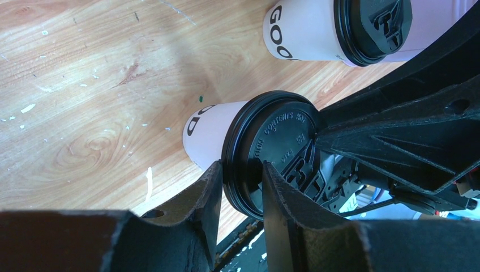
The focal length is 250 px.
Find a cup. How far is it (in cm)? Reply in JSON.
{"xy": [348, 30], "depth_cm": 18.4}
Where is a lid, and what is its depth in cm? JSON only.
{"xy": [372, 21], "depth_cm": 18.9}
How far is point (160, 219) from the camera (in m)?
0.068
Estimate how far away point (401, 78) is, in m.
0.146
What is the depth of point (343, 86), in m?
0.373
